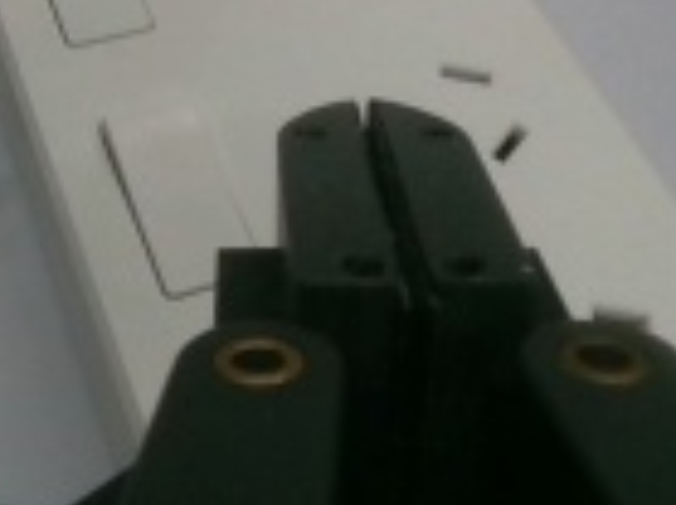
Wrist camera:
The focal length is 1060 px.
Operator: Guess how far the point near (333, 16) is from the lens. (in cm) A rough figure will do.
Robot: Seen from the camera, the point near (333, 16) lies at a depth of 17 cm.
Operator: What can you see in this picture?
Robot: My dark gripper is over a pale, flat-topped object with some slots and outlined rounded panels, against a plain bluish-grey background.
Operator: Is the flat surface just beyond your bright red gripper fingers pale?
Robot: It is pale, but my gripper fingers are black, not red.
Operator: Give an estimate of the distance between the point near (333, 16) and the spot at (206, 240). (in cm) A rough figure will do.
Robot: distance from the point near (333, 16) to the spot at (206, 240) is roughly 5 cm
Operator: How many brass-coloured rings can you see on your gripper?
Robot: There are two brass-coloured rings.
